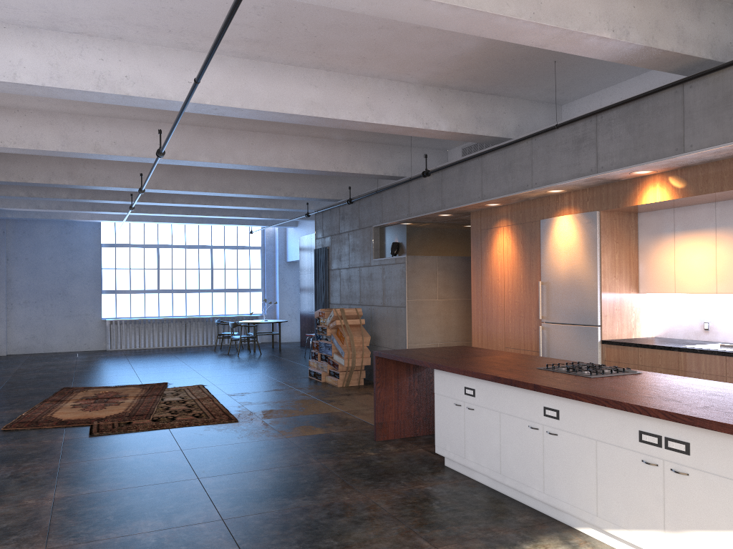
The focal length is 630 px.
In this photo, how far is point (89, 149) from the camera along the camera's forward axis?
839 cm

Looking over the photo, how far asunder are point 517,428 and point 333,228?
8.71 m

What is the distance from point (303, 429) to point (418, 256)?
371cm

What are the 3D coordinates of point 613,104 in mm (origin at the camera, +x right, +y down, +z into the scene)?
(2033, -1704, 5853)

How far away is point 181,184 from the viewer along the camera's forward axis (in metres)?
11.6

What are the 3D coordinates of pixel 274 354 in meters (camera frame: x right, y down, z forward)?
(-2.98, 1.67, 15.87)

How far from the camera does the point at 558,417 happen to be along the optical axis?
4297mm

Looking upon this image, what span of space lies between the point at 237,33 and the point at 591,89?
4172mm

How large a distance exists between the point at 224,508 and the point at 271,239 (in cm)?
1566

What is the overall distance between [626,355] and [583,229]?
1455 mm

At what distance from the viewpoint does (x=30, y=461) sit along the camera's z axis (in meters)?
6.11

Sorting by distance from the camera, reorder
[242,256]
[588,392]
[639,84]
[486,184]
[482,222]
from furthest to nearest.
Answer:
1. [242,256]
2. [482,222]
3. [486,184]
4. [639,84]
5. [588,392]

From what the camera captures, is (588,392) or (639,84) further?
(639,84)

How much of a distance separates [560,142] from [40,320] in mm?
15520

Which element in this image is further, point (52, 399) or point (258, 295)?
point (258, 295)

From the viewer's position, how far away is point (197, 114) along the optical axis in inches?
331

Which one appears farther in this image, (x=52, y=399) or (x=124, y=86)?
(x=52, y=399)

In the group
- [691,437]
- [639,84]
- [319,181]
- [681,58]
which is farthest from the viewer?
[319,181]

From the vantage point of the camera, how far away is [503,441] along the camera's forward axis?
4.87 m

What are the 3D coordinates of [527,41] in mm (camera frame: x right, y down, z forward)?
(1006, -1851, 4753)

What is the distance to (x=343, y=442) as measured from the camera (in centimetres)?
673

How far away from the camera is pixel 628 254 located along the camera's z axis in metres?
7.00

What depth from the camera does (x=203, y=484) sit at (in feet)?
17.5
